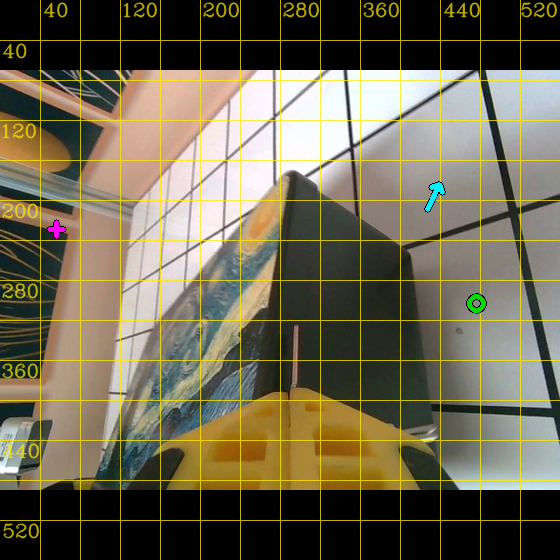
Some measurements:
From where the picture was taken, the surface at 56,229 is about 735 mm away.
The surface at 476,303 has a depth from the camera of 188 mm.
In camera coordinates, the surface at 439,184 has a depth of 218 mm.
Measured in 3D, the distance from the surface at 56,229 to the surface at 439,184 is 779 mm.
